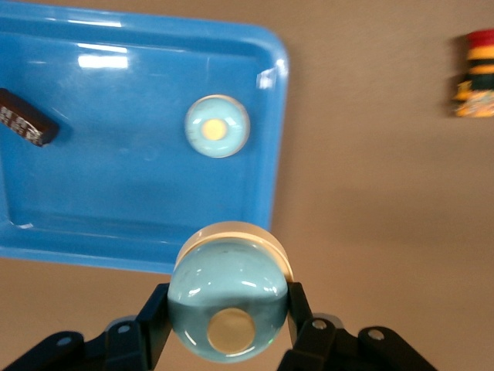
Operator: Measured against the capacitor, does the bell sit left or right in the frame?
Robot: right
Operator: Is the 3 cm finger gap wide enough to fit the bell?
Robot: Nope
